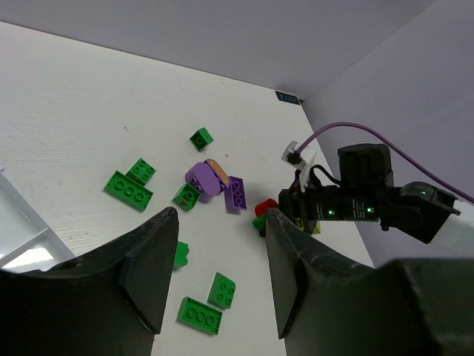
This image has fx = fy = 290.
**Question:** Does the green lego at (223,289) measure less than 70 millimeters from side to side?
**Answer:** Yes.

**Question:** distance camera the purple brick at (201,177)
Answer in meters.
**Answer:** Around 0.49 meters.

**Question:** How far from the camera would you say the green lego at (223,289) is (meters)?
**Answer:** Estimated at 0.44 meters.

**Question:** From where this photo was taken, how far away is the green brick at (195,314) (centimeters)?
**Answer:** The green brick at (195,314) sits about 40 centimeters away.

